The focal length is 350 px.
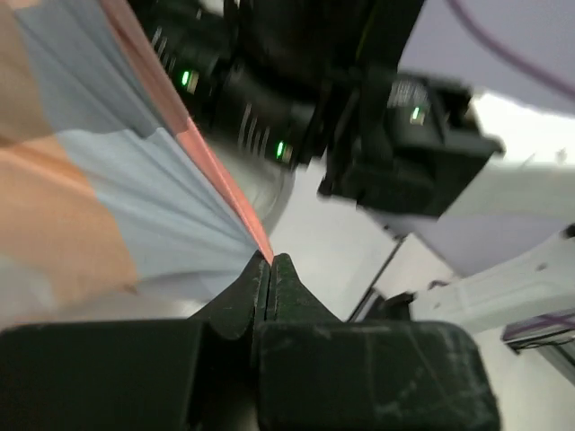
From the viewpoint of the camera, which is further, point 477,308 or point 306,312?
point 477,308

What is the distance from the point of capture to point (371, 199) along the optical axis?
18.4cm

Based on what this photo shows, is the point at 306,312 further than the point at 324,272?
No

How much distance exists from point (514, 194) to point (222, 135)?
165mm

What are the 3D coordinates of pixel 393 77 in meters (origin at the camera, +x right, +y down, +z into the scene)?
(0.045, -0.063, 0.153)

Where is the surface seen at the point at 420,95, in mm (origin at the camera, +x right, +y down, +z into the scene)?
(68, -65, 183)

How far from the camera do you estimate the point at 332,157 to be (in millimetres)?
191

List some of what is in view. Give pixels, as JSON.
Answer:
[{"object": "pillowcase", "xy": [108, 197]}]

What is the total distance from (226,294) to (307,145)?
100 millimetres

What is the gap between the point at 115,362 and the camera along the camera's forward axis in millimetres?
32

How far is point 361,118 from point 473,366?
0.479 feet

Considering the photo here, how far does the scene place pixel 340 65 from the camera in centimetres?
14.7

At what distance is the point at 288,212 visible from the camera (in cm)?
63.6

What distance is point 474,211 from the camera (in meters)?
0.202

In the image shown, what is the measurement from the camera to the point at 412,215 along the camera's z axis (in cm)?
19.1

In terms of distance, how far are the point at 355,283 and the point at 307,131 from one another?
0.488 meters

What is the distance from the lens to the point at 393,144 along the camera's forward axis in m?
0.168

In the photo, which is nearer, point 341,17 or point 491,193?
point 341,17
